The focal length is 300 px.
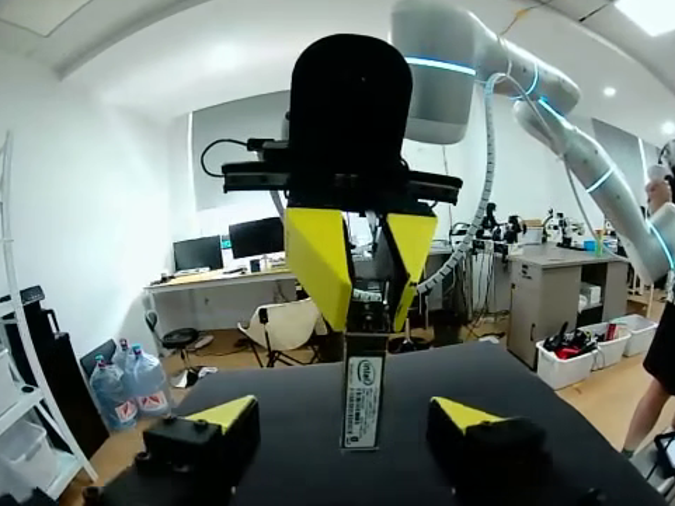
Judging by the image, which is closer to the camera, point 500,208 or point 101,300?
point 101,300

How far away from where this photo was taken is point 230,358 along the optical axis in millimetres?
2379

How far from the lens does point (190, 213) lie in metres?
2.973

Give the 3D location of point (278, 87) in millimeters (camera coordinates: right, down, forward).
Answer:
(-636, -1826, 2821)

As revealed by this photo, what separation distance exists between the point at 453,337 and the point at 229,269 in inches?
82.91

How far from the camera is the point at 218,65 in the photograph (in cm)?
233.4

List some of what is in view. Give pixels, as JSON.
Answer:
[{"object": "optical module", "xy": [364, 400]}]

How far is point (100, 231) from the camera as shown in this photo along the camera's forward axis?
184.1cm

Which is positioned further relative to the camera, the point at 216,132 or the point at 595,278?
the point at 216,132

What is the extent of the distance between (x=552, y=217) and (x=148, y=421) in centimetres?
383.0

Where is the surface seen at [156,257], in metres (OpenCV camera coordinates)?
(-1.847, -0.010, 2.619)

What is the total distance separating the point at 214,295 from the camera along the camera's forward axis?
120.62 inches

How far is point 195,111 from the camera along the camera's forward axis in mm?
2871

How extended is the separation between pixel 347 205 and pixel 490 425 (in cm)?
12.3

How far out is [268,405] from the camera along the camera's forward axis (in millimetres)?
464

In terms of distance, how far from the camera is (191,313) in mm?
3084

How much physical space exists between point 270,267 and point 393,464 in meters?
2.355

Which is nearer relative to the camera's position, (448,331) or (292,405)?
(292,405)
